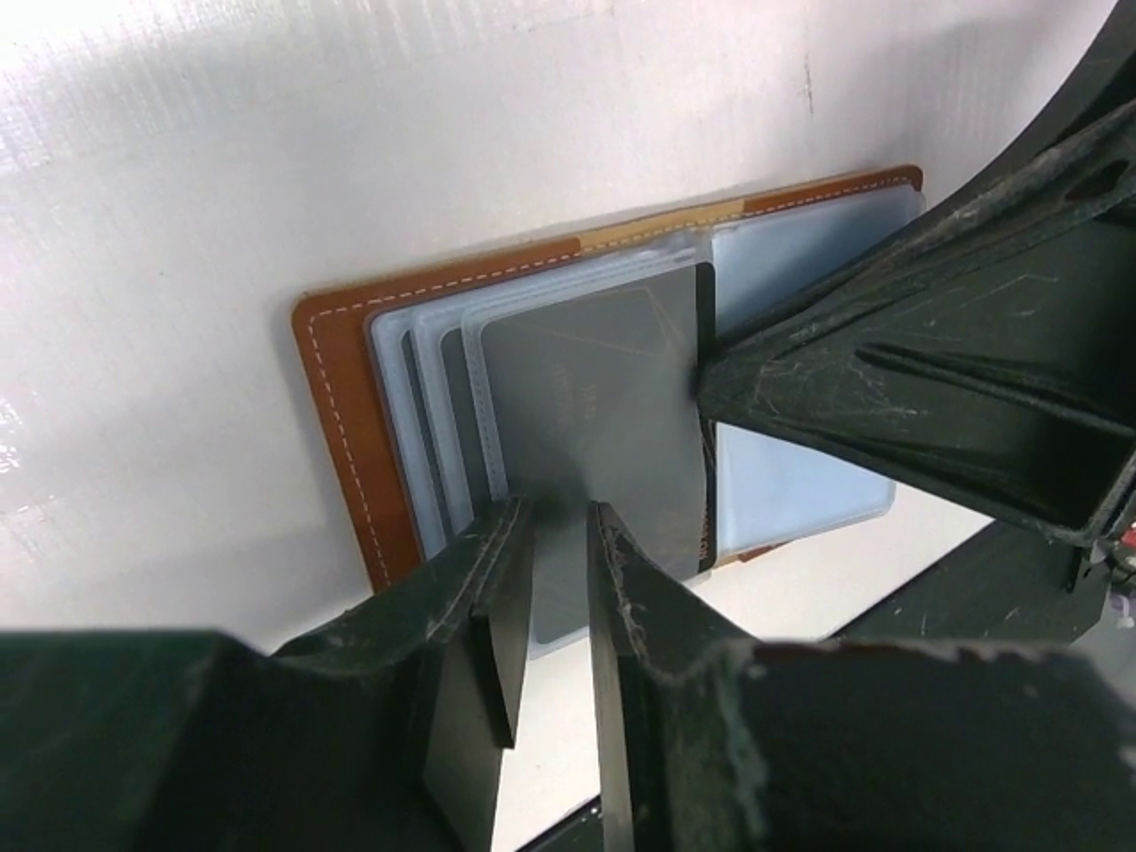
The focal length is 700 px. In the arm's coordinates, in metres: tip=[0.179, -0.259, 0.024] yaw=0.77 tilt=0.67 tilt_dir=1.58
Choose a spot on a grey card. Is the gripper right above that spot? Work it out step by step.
Grey card: pixel (597, 407)
Where the gripper would land: (545, 499)
Error right in the image ~ 0.012 m
Error up in the image ~ 0.020 m
Image right, in the arm's axes = (cos(yaw), sin(yaw)) = (cos(0.77), sin(0.77)) = (0.718, 0.696)
Image up, in the arm's axes = (-sin(yaw), cos(yaw)) = (-0.696, 0.718)
Move = error right * image right + error up * image up = 0.012 * (0.718, 0.696) + 0.020 * (-0.696, 0.718) = (-0.005, 0.023) m
Goal = tip + move = (0.179, -0.259) + (-0.005, 0.023) = (0.174, -0.236) m
Distance to move = sqrt((-0.005)**2 + 0.023**2) = 0.024 m
Lined up (within 0.02 m)? 0.024 >= 0.02, so no
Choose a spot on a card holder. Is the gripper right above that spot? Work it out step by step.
Card holder: pixel (338, 426)
Where the gripper would land: (545, 499)
Error right in the image ~ -0.040 m
Error up in the image ~ 0.022 m
Image right, in the arm's axes = (cos(yaw), sin(yaw)) = (cos(0.77), sin(0.77)) = (0.718, 0.696)
Image up, in the arm's axes = (-sin(yaw), cos(yaw)) = (-0.696, 0.718)
Move = error right * image right + error up * image up = -0.040 * (0.718, 0.696) + 0.022 * (-0.696, 0.718) = (-0.044, -0.012) m
Goal = tip + move = (0.179, -0.259) + (-0.044, -0.012) = (0.135, -0.271) m
Distance to move = sqrt((-0.044)**2 + (-0.012)**2) = 0.046 m
Lined up (within 0.02 m)? 0.046 >= 0.02, so no
